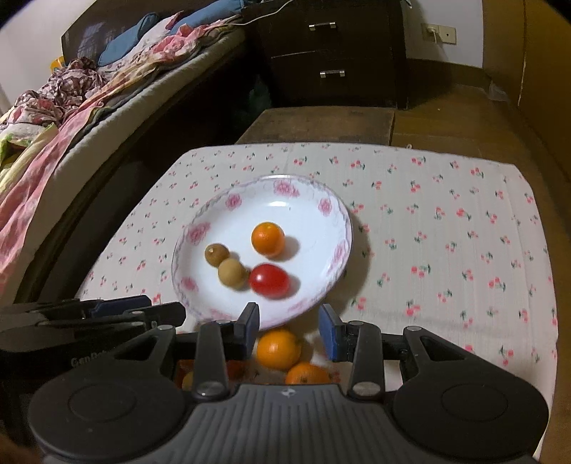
Estimate the red tomato at (268, 281)'s real width, not how big it looks in the image. Use centimeters.
3.6 centimetres
Estimate the tan round fruit at (232, 274)'s real width, not how big it looks in the image. Use centimeters.
3.0 centimetres
